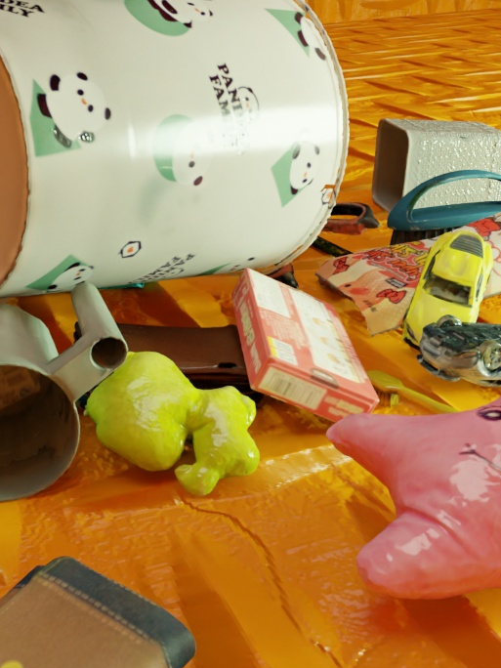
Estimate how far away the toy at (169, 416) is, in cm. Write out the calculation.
Opposite edges: (99, 384), (258, 465)
Real span ≈ 10.2 cm
Apparent span = sqrt((258 - 99)^2 + (465 - 384)^2) = 178 px
Focal length ≈ 900 px
Depth = focal length * real span / apparent span = 900 * 10.2 / 178 = 51.6 cm
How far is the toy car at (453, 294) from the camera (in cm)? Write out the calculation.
Opposite edges: (460, 228), (418, 346)
Real span ≈ 9.0 cm
Apparent span = sqrt((460 - 418)^2 + (346 - 228)^2) = 125 px
Depth = focal length * real span / apparent span = 900 * 9.0 / 125 = 64.8 cm
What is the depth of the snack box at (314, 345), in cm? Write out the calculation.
Opposite edges: (237, 333), (376, 394)
Real span ≈ 10.1 cm
Apparent span = sqrt((376 - 237)^2 + (394 - 333)^2) = 152 px
Depth = focal length * real span / apparent span = 900 * 10.1 / 152 = 59.8 cm
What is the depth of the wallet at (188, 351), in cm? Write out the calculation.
Opposite edges: (118, 324), (261, 398)
Real span ≈ 10.8 cm
Apparent span = sqrt((261 - 118)^2 + (398 - 324)^2) = 161 px
Depth = focal length * real span / apparent span = 900 * 10.8 / 161 = 60.4 cm
